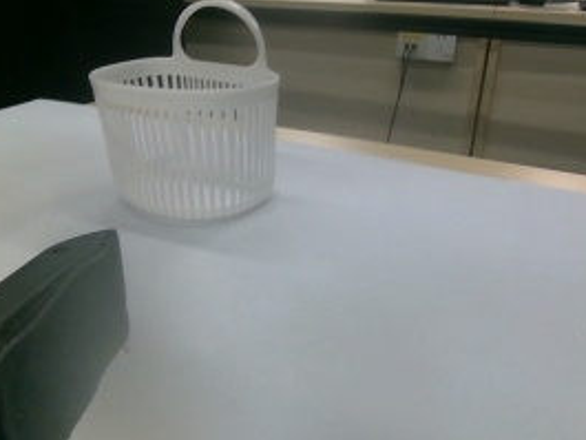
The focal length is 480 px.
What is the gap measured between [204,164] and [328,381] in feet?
0.559

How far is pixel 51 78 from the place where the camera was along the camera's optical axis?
107.4 centimetres

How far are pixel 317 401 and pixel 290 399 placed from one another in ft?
0.037

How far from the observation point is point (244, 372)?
0.219m

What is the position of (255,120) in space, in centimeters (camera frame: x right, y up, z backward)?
(-2.5, 6.7, -32.2)

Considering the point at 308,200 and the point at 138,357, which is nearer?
the point at 138,357

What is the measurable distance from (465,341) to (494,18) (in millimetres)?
1250

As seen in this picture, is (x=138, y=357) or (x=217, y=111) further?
(x=217, y=111)

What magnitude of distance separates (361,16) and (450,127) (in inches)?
17.30

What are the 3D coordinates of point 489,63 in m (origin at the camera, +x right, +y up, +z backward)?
(0.575, 0.458, -1.365)

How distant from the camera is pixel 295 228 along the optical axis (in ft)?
1.094

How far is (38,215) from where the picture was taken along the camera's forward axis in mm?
358

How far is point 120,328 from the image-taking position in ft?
0.285

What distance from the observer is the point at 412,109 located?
4.983 ft

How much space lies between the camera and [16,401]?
61 millimetres

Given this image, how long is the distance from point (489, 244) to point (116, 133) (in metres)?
0.263

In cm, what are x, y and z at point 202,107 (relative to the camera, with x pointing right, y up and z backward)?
(-5.6, 7.0, -30.0)

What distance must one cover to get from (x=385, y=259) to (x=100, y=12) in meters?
1.166

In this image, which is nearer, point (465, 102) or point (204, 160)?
point (204, 160)

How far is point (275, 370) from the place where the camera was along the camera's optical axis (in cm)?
22.0

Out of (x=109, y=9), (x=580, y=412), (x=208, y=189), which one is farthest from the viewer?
(x=109, y=9)

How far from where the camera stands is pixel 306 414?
0.650 feet

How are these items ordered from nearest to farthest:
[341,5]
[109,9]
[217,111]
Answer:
[217,111] < [109,9] < [341,5]
